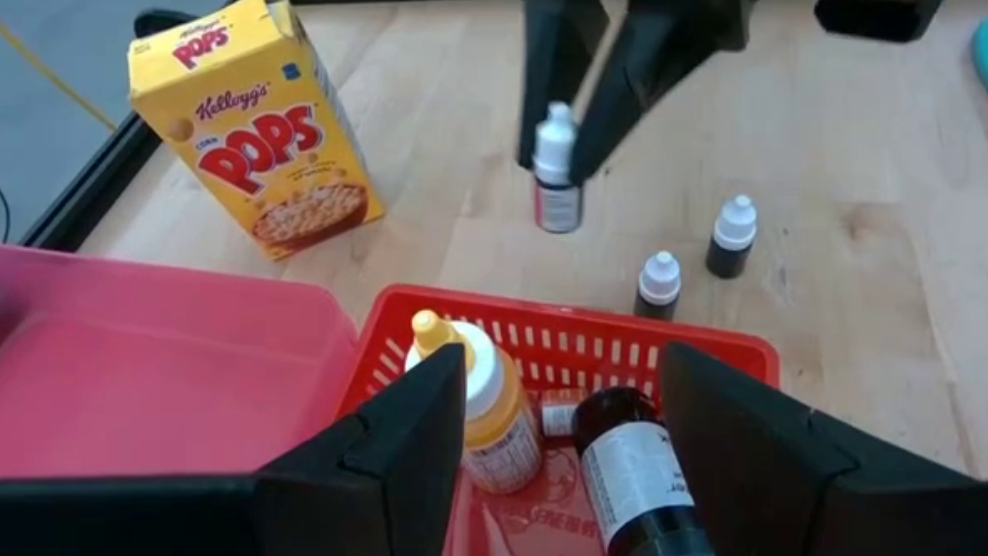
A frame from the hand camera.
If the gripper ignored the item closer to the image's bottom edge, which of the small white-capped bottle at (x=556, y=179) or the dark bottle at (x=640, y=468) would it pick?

the small white-capped bottle

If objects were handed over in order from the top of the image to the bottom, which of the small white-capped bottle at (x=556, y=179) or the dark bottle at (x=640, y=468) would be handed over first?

the small white-capped bottle

